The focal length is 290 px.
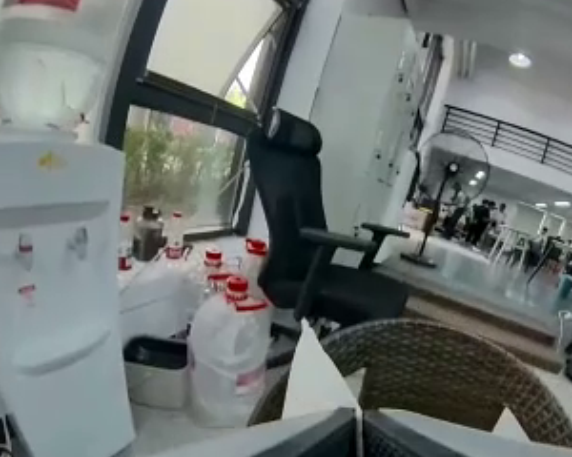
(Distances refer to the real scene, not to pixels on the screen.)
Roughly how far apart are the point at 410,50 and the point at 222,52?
1073mm

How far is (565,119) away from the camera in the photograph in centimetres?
513.4

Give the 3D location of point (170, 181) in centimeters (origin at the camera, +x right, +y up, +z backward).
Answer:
(-59.1, 24.3, -148.9)

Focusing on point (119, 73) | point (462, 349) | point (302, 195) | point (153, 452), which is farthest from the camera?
point (302, 195)

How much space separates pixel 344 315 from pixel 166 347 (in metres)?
0.684

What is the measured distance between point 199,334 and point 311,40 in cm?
170.4

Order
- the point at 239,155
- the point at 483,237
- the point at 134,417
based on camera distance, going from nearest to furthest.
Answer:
the point at 134,417 < the point at 239,155 < the point at 483,237

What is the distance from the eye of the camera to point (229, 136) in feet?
5.669

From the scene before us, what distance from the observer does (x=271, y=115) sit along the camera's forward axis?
1.214 m

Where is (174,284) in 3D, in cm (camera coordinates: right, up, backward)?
(-46.2, -22.0, -117.0)

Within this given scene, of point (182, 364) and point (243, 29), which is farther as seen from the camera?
point (243, 29)

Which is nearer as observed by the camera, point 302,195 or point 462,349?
point 462,349

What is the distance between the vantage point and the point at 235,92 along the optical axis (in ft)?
5.477

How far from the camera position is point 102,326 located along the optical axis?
62.1 centimetres

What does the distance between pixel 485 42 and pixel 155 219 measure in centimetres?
298.9

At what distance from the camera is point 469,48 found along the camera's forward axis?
5.435 m

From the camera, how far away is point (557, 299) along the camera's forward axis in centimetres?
267.3

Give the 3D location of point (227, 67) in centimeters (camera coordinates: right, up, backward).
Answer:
(-34.2, 88.1, -153.8)

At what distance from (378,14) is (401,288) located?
210.6 centimetres

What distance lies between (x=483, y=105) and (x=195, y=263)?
27.209 ft

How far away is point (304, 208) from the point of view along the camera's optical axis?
1327mm

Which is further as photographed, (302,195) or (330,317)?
(302,195)

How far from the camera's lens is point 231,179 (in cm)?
187.1
